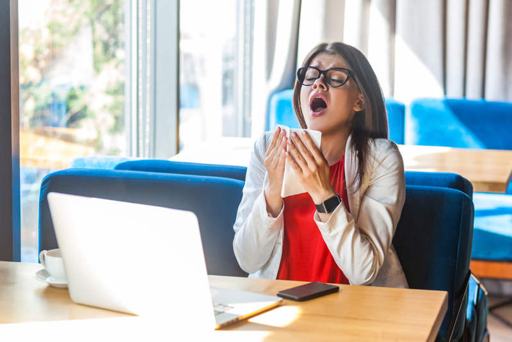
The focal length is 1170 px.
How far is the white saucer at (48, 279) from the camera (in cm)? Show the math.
Opposite edges: (35, 273), (67, 287)
Physical span across the line of sight: about 7.0 cm
Span in the image = sqrt((67 - 35)^2 + (287 - 273)^2) = 35 px
Distance from the camera = focal length * physical span / span in the image = 1170 * 7.0 / 35 = 234.0 cm
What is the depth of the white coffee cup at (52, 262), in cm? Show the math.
Opposite edges: (51, 249), (57, 280)
Physical span across the line of sight: about 6.1 cm
Span in the image = sqrt((57 - 51)^2 + (280 - 249)^2) = 32 px
Distance from the camera = focal length * physical span / span in the image = 1170 * 6.1 / 32 = 223.0 cm
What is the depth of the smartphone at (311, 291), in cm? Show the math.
Opposite edges: (276, 294), (339, 287)
Physical span across the line of sight: about 11.9 cm
Span in the image = sqrt((339 - 276)^2 + (294 - 287)^2) = 63 px
Distance from the camera = focal length * physical span / span in the image = 1170 * 11.9 / 63 = 221.0 cm
